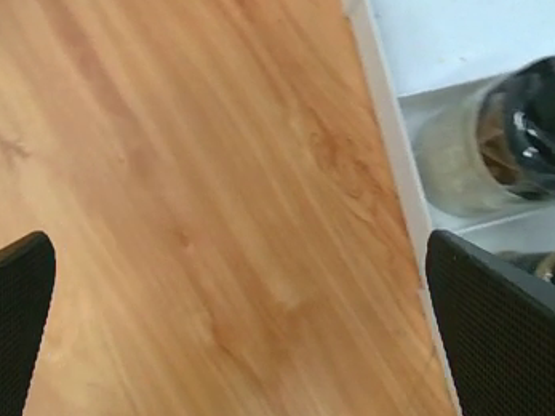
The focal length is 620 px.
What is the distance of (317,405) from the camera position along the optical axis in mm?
358

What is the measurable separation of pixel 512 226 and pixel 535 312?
0.296 meters

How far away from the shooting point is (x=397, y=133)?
34.7 cm

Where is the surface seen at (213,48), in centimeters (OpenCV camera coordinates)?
(-3.9, -9.6, 36.8)

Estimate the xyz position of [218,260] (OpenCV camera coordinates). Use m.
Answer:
(-0.034, 0.030, 0.358)

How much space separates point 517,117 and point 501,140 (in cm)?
1.1

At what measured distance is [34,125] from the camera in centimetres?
35.0

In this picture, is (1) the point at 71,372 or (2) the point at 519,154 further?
(1) the point at 71,372

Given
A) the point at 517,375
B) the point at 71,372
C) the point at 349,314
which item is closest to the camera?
the point at 517,375

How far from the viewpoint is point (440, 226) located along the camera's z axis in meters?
0.368

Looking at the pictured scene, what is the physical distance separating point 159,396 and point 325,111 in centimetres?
19.0

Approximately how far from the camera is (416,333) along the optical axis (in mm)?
369

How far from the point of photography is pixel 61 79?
13.96 inches

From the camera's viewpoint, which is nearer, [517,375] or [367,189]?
[517,375]

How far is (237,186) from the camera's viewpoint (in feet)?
1.191

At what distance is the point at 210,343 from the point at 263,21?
19.3cm

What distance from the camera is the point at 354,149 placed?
0.375 m

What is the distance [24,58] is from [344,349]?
252 millimetres

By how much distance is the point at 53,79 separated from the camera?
35.4cm

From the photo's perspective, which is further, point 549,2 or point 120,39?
point 549,2

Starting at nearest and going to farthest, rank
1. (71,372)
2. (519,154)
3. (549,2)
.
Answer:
(519,154) → (71,372) → (549,2)

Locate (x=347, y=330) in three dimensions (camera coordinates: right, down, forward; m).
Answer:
(0.040, 0.070, 0.364)

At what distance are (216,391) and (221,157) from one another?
132 mm
